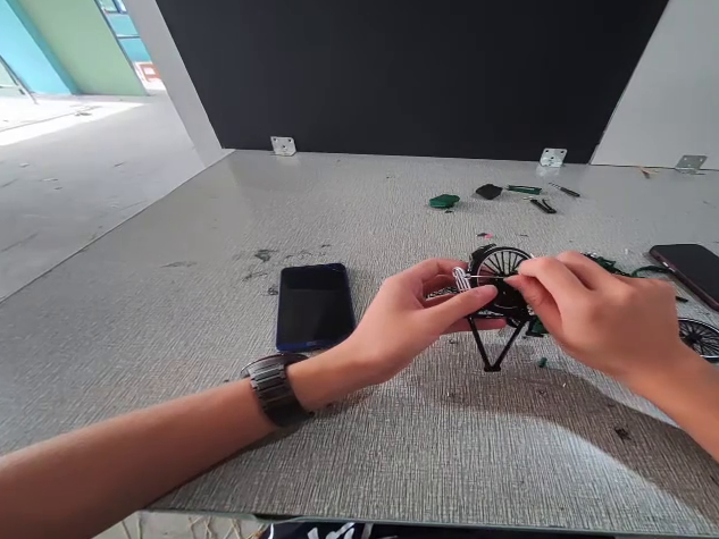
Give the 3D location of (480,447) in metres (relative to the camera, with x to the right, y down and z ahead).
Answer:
(0.086, 0.170, 0.223)

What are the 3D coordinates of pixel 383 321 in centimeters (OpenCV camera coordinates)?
(1.7, 4.7, 23.7)

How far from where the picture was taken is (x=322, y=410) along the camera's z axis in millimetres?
268

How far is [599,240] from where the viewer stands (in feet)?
1.514

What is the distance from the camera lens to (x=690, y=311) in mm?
326

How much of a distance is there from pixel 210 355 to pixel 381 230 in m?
0.305

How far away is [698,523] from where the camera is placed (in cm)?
16.2

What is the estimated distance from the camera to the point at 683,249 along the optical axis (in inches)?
16.14

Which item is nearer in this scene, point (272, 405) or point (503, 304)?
point (272, 405)

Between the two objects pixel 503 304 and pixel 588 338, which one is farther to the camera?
pixel 503 304

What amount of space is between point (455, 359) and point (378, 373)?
4.12 inches

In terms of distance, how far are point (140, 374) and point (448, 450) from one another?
0.888 feet

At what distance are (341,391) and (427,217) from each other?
399mm

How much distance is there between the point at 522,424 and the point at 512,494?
0.061 m

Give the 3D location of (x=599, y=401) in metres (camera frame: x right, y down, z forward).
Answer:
(0.195, 0.142, 0.245)

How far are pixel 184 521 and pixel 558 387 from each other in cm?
102.3

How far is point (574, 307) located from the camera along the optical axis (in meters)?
0.202

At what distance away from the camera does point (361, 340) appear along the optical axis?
23.4 cm

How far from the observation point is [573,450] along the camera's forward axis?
0.212 metres

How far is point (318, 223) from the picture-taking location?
547 mm
